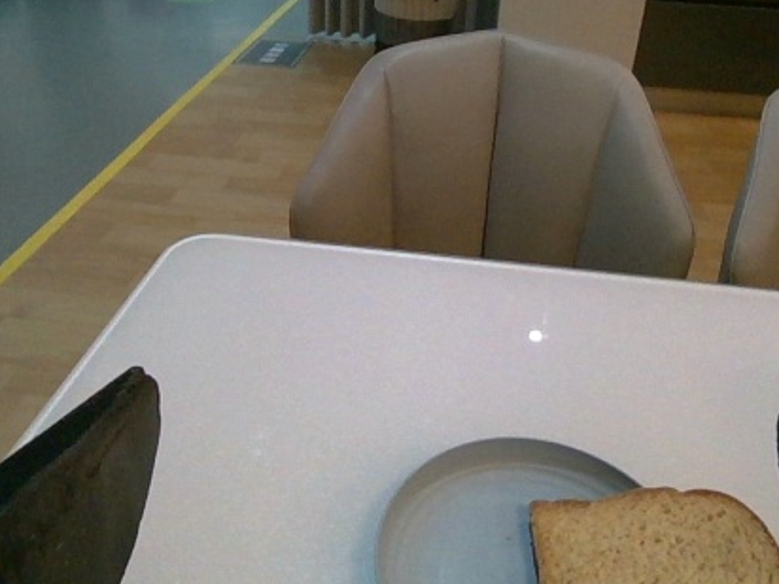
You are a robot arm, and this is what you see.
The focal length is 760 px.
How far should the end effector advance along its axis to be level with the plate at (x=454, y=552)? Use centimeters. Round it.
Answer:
24 cm.
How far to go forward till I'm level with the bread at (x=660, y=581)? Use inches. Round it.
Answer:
8 in.
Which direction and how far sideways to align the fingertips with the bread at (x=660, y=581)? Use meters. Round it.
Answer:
0.14 m to the right.
